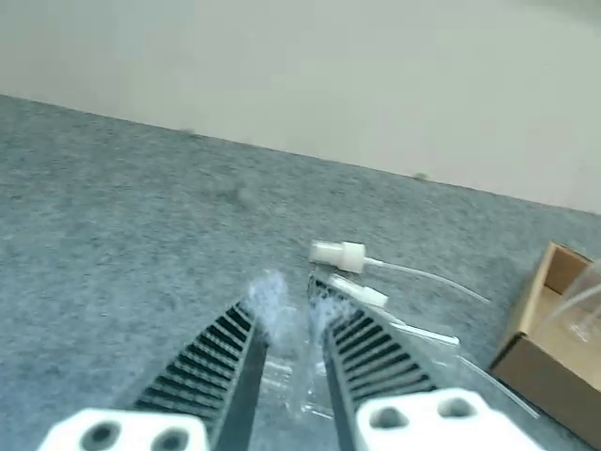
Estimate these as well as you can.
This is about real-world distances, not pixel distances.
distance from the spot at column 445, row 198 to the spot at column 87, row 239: 14 in
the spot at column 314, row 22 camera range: 16 in
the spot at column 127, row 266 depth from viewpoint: 11 in
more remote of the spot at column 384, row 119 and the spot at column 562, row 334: The spot at column 384, row 119
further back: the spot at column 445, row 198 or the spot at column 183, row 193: The spot at column 445, row 198
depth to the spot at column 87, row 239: 12 in
